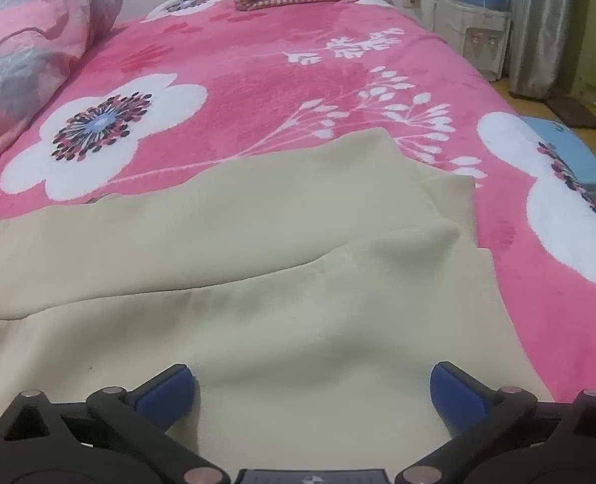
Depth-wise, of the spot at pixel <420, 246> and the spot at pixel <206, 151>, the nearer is the spot at pixel <420, 246>.
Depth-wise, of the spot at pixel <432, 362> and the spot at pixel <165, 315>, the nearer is the spot at pixel <432, 362>.
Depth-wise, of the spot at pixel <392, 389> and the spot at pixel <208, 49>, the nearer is the spot at pixel <392, 389>.
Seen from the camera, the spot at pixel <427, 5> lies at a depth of 140.2 cm.
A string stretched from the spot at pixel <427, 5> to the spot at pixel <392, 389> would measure 179.5 cm.
